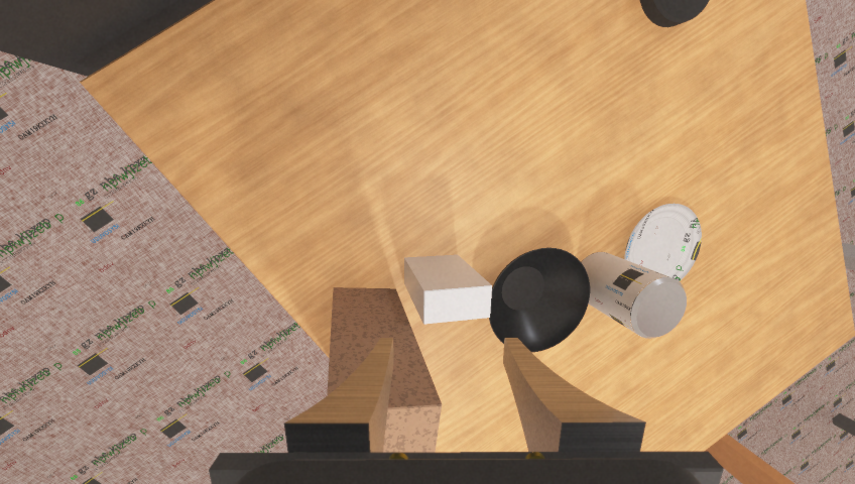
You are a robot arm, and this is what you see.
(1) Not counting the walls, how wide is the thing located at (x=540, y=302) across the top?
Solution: About 5.3 inches.
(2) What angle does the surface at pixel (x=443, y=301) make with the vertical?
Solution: About 90°.
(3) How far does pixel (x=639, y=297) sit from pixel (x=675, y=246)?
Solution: About 7.6 inches.
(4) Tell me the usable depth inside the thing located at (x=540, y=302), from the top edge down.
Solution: About 1.7 inches.
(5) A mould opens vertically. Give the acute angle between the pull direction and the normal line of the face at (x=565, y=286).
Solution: About 47°.
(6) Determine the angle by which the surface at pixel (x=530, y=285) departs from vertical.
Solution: About 90°.
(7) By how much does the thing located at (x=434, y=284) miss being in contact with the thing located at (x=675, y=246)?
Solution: About 9.4 inches.
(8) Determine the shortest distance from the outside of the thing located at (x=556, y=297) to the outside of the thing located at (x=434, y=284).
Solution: About 1.0 inches.
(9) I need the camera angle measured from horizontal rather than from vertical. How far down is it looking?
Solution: About 70°.
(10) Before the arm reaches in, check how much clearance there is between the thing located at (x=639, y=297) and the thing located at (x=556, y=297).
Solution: About 0.2 inches.
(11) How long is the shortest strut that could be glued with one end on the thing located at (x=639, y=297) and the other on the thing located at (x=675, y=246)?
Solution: About 0.2 inches.
